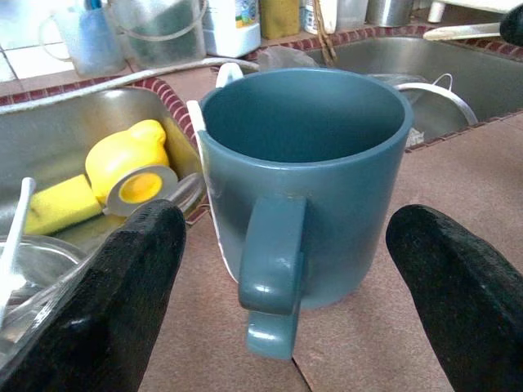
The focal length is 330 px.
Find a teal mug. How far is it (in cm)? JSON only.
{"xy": [302, 146], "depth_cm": 17.7}
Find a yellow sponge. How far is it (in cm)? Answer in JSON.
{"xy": [68, 203], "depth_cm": 43.8}
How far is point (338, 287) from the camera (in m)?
0.14
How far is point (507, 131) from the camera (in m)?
0.29
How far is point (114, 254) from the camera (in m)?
0.07
